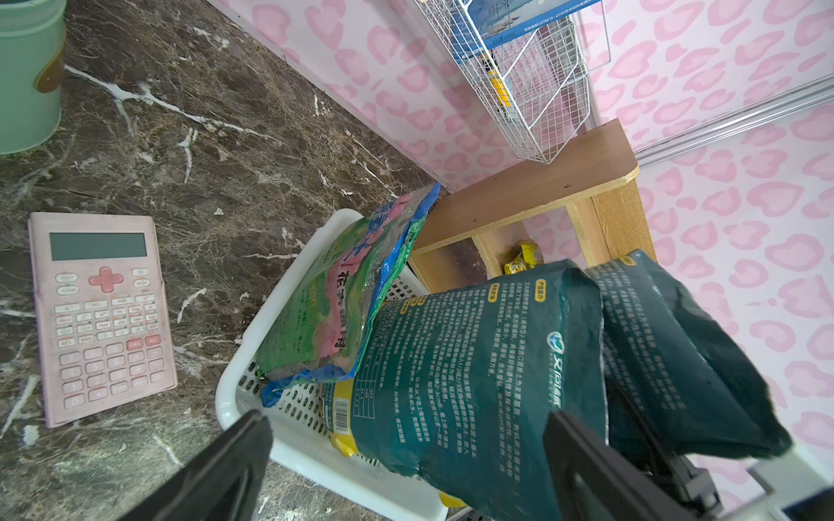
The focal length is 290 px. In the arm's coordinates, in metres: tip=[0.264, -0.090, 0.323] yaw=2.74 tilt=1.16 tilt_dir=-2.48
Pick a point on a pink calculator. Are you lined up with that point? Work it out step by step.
Pink calculator: at (100, 288)
Going straight down, the gripper lands at: (165, 419)
Error right in the picture ≈ -0.081 m
Error up in the picture ≈ 0.096 m
Picture right, in the arm's axes = (cos(yaw), sin(yaw)) = (cos(2.74), sin(2.74)) = (-0.920, 0.391)
Picture up, in the arm's axes = (-sin(yaw), cos(yaw)) = (-0.391, -0.920)
Move = error right × picture right + error up × picture up = -0.081 × (-0.920, 0.391) + 0.096 × (-0.391, -0.920) = (0.037, -0.120) m
Target = tip + move = (0.264, -0.090) + (0.037, -0.120) = (0.301, -0.210) m
Length of the move = √(0.037² + (-0.120)²) = 0.126 m
Lined up (within 0.02 m)? 0.126 ≥ 0.02, so no
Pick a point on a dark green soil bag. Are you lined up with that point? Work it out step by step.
Dark green soil bag: at (482, 357)
Going straight down, the gripper lands at: (165, 419)
Error right in the picture ≈ 0.140 m
Error up in the picture ≈ 0.042 m
Picture right, in the arm's axes = (cos(yaw), sin(yaw)) = (cos(2.74), sin(2.74)) = (-0.920, 0.391)
Picture up, in the arm's axes = (-sin(yaw), cos(yaw)) = (-0.391, -0.920)
Move = error right × picture right + error up × picture up = 0.140 × (-0.920, 0.391) + 0.042 × (-0.391, -0.920) = (-0.145, 0.016) m
Target = tip + move = (0.264, -0.090) + (-0.145, 0.016) = (0.119, -0.074) m
Length of the move = √((-0.145)² + 0.016²) = 0.146 m
Lined up (within 0.02 m)? 0.146 ≥ 0.02, so no
